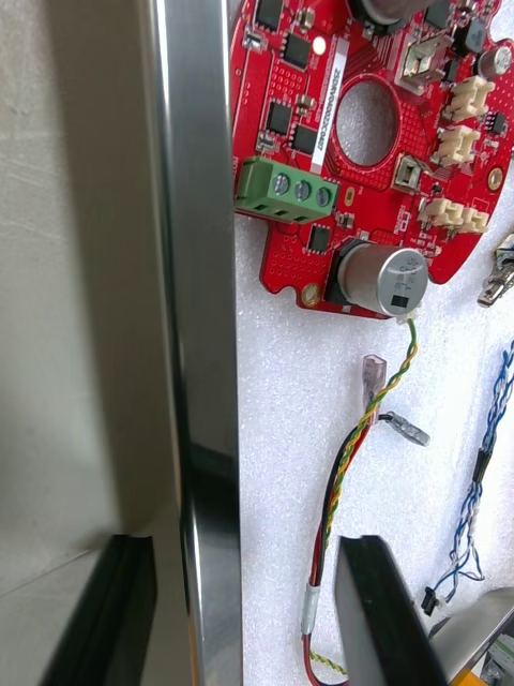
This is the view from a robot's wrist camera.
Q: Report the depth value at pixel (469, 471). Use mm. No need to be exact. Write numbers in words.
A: Two hundred fifty-six millimetres.
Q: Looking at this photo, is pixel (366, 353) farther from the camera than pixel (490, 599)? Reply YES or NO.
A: NO.
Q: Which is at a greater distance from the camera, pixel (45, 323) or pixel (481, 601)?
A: Pixel (481, 601).
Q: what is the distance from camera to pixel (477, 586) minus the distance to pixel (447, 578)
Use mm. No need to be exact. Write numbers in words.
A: Forty-eight millimetres.
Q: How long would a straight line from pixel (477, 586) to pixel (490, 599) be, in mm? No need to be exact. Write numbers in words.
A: Thirty-three millimetres.
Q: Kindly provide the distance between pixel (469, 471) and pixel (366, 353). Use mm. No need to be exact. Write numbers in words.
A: One hundred forty-seven millimetres.
